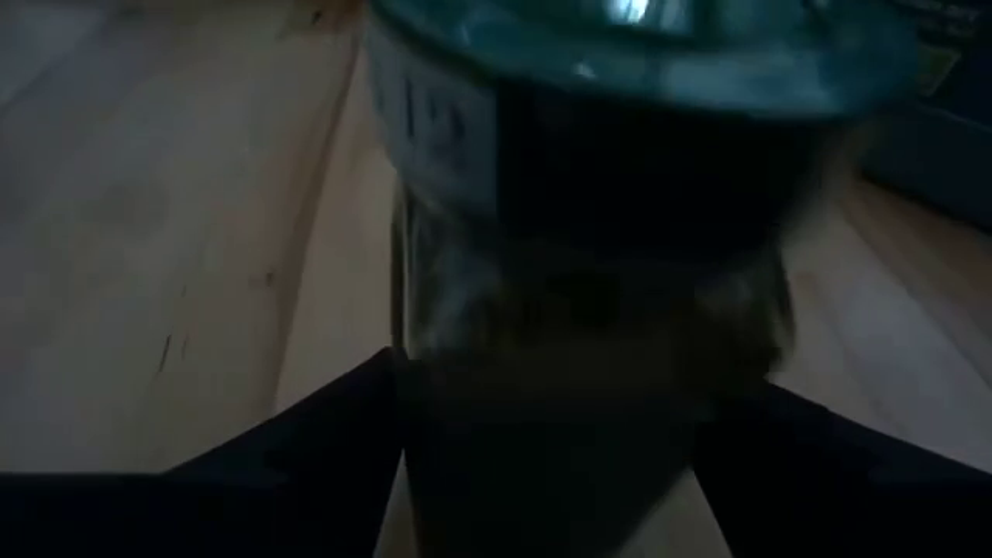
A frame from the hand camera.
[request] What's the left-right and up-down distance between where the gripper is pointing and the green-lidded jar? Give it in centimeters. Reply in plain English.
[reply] To face the green-lidded jar head-on, the hand should translate 1.0 centimeters to the right and 2.7 centimeters up.
